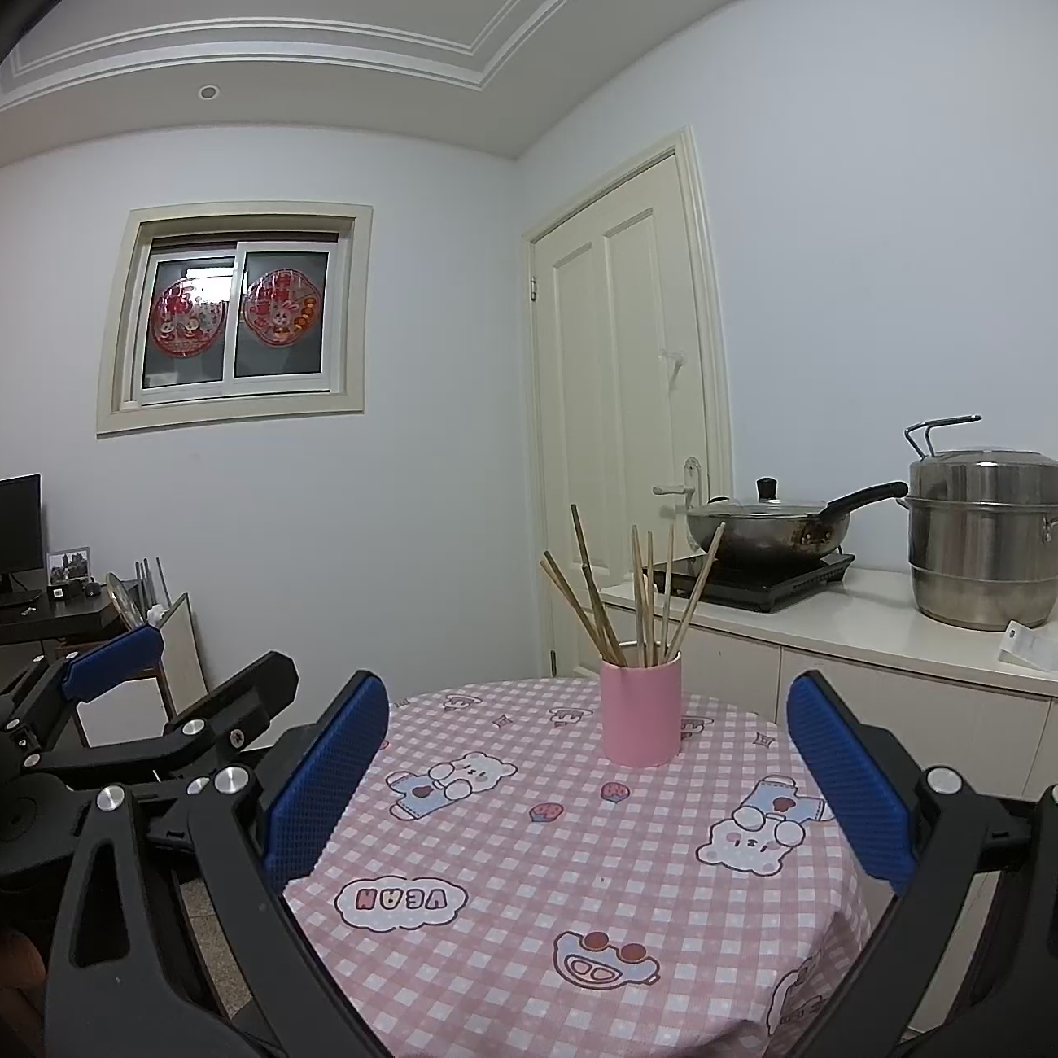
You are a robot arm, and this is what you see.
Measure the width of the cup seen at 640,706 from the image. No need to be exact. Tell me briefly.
The cup seen at 640,706: about 0.08 metres.
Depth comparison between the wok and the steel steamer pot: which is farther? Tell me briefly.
the wok
